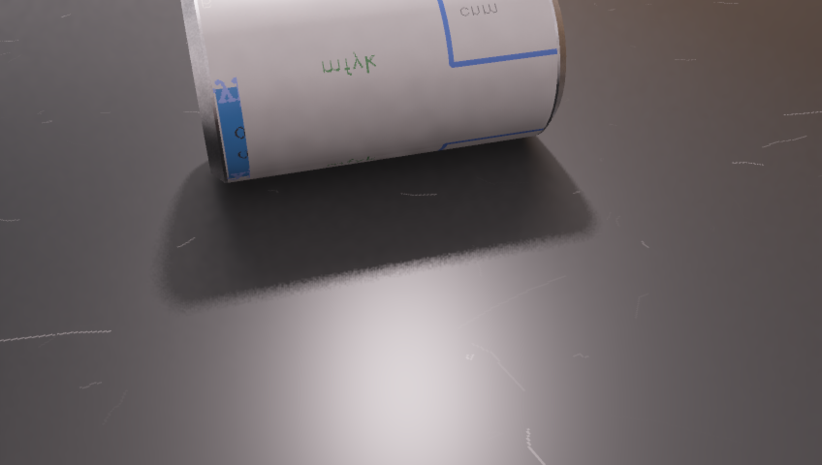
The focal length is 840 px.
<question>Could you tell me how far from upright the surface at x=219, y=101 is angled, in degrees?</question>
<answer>approx. 13°</answer>
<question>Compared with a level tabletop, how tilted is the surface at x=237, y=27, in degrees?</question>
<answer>approx. 40°</answer>
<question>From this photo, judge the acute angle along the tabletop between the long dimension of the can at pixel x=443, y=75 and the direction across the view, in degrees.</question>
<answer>approx. 15°</answer>
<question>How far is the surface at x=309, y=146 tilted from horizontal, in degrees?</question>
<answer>approx. 65°</answer>
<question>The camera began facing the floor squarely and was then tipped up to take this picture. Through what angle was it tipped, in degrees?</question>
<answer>approx. 59°</answer>
